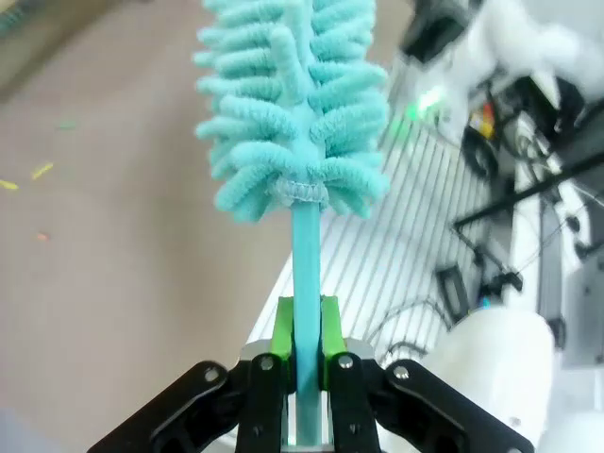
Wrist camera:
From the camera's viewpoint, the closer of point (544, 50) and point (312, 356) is point (312, 356).
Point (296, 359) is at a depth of 123 mm.
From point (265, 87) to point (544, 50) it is 774 mm.
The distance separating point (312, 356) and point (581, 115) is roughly 2871 mm.
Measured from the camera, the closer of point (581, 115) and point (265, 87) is point (265, 87).
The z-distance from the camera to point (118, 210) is 356 mm.
